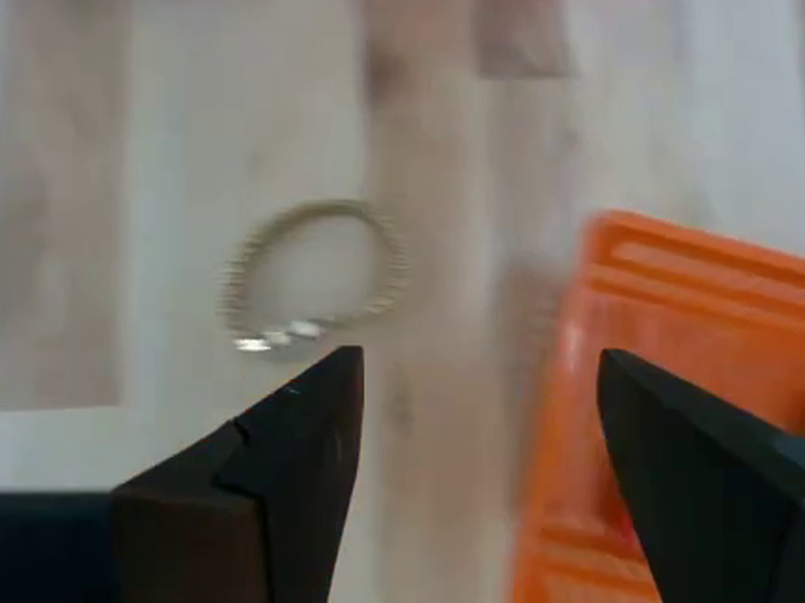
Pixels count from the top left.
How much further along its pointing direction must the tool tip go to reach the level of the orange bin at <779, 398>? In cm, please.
9.4
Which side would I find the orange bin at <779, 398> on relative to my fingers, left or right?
right
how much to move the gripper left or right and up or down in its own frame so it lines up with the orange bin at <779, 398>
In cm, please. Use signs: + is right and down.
[11.8, 6.5]
